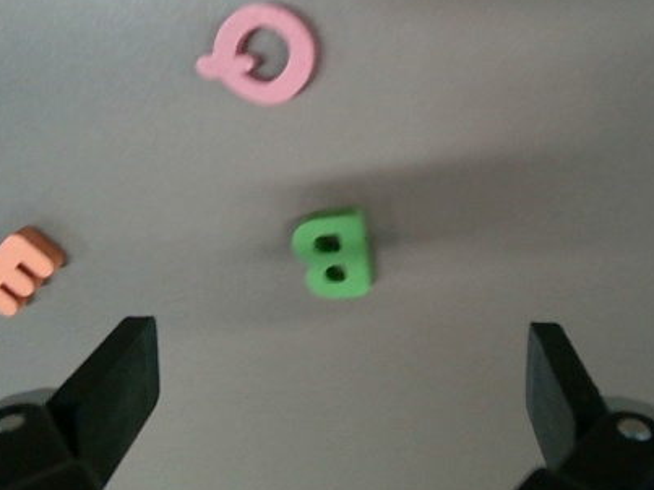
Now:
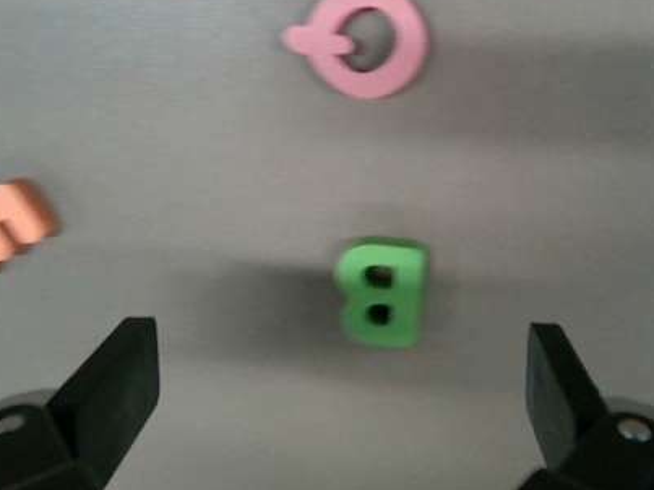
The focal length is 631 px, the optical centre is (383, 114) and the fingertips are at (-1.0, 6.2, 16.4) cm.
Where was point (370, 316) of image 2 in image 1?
[329, 276]
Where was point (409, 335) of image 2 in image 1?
[364, 285]
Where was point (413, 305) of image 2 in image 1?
[362, 261]
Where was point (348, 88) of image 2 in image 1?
[258, 98]
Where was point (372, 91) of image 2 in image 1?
[278, 97]
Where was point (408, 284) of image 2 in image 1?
[353, 245]
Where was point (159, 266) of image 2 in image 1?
[154, 271]
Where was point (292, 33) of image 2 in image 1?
[202, 63]
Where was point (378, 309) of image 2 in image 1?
[334, 269]
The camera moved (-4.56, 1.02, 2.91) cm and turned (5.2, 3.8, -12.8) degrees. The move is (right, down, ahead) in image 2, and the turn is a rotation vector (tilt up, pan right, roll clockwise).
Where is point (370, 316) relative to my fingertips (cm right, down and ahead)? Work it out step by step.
Match in image 1: (329, 276)
Lens distortion: small
Without the rotation = (329, 276) rotated by (-5.2, -3.8, 12.8) degrees = (242, 319)
Shift in x = 242 − 370 = -128 px
Pixels from centre = 242 − 383 = -141 px
Depth = (focal length × move right − pixels from centre × move ahead) ÷ shift = (631 × (-4.56) − (-141) × 2.91) ÷ (-128) = (-2877.36 − (-410.31)) ÷ (-128) = -2467.05 ÷ (-128) = 19.3 cm
Right of the camera = (x − centre x) × depth ÷ focal length = (370 − 383) × 19.3 ÷ 631 = -0.4 cm
Down from the camera = (y − centre y) × depth ÷ focal length = (316 − 114) × 19.3 ÷ 631 = 6.2 cm
From the fingertips = (right, down, depth) − fingertips = (-0.4, 6.2, 19.3) − (-1.0, 6.2, 16.4) = (0.6, 0.0, 2.9) cm
Would the fingertips close on that exact spot? no
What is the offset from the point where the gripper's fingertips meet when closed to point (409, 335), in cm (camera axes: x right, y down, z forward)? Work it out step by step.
Match in image 1: (364, 285)
Lens distortion: small
Without the rotation = (364, 285) rotated by (-5.2, -3.8, 12.8) degrees = (276, 335)
Shift in x = 276 − 409 = -133 px
Pixels from centre = 276 − 383 = -107 px
Depth = (focal length × move right − pixels from centre × move ahead) ÷ shift = (631 × (-4.56) − (-107) × 2.91) ÷ (-133) = (-2877.36 − (-311.37)) ÷ (-133) = -2565.99 ÷ (-133) = 19.3 cm
Right of the camera = (x − centre x) × depth ÷ focal length = (409 − 383) × 19.3 ÷ 631 = 0.8 cm
Down from the camera = (y − centre y) × depth ÷ focal length = (335 − 114) × 19.3 ÷ 631 = 6.8 cm
From the fingertips = (right, down, depth) − fingertips = (0.8, 6.8, 19.3) − (-1.0, 6.2, 16.4) = (1.8, 0.6, 2.9) cm
Would the fingertips close on that exact spot? no
